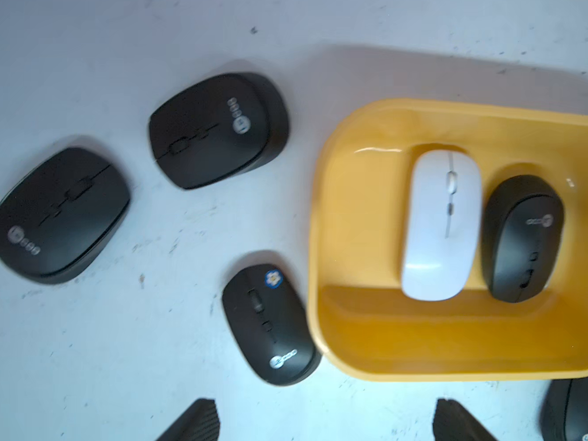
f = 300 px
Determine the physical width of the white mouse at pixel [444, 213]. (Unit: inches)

2.2

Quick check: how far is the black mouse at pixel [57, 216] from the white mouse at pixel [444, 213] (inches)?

10.4

